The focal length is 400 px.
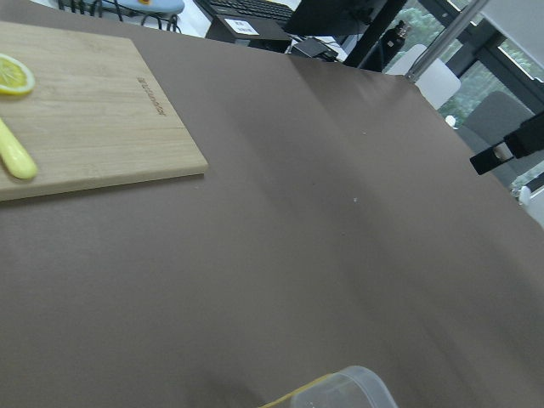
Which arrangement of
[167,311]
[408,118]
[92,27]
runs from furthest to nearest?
[408,118]
[92,27]
[167,311]

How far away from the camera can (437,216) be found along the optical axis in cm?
72.9

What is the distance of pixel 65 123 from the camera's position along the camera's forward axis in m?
0.418

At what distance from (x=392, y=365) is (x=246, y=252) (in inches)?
8.69

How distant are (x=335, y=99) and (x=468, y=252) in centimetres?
38.5

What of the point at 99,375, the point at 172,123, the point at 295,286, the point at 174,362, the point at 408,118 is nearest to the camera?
the point at 99,375

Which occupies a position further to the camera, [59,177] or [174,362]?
[59,177]

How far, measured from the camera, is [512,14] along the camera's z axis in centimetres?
98.0

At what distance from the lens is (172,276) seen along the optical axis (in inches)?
15.68

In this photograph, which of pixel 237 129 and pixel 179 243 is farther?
pixel 237 129

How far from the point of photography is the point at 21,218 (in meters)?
0.357

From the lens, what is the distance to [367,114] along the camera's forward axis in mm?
835

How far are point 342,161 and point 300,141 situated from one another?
0.086m

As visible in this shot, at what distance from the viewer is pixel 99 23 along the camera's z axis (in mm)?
573

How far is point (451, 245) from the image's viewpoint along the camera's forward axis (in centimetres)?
69.5

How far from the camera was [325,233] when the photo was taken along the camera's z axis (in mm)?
551

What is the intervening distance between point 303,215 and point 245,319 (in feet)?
0.616

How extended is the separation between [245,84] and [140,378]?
1.610 ft

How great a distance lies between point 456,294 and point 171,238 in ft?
1.481

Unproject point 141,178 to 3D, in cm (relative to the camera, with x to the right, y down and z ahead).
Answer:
(-14.3, -3.0, 43.4)

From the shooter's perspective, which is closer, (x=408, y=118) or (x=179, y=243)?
(x=179, y=243)

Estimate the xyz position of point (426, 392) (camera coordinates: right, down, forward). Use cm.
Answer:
(18.5, 22.3, 47.3)

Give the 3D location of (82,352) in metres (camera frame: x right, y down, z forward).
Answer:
(-0.155, 0.119, 0.320)
